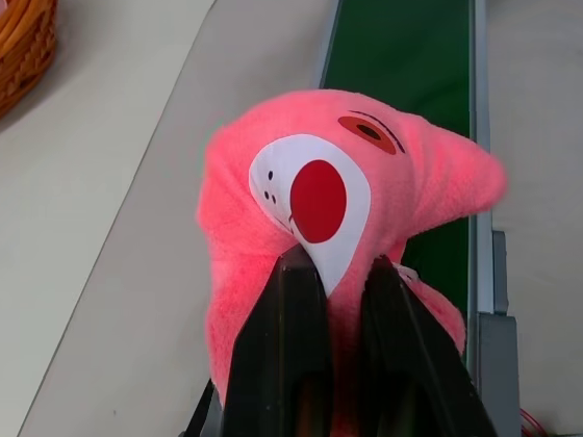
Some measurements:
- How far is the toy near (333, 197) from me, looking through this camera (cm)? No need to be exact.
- Approx. 8 centimetres
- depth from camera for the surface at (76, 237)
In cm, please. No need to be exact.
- Approx. 28 centimetres
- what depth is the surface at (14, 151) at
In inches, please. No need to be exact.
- Approx. 13 inches
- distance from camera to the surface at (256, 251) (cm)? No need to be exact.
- Approx. 11 centimetres
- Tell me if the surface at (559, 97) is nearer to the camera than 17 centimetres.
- No
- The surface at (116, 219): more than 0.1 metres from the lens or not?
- Yes
